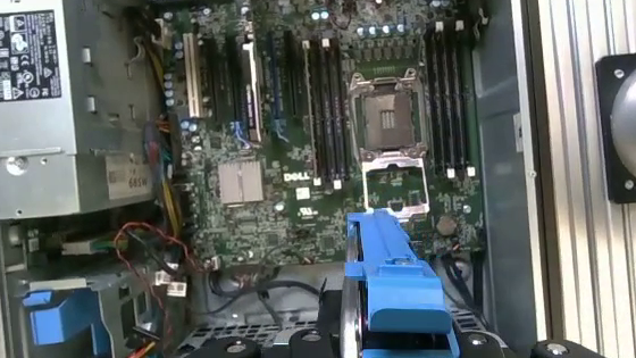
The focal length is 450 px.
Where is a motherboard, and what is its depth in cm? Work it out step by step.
Location: (324, 132)
Opposite edges: (177, 124), (474, 102)
Size in the image = √((474 − 177)² + (124 − 102)²) = 298 px
Physical size ≈ 30.9 cm
Depth = focal length × physical size ÷ size in the image = 450 × 30.9 ÷ 298 = 46.7 cm
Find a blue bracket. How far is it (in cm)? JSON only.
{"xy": [398, 326], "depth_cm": 10.4}
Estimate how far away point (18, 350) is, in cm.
34.6
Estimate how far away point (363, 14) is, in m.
0.465
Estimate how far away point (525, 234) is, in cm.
33.8
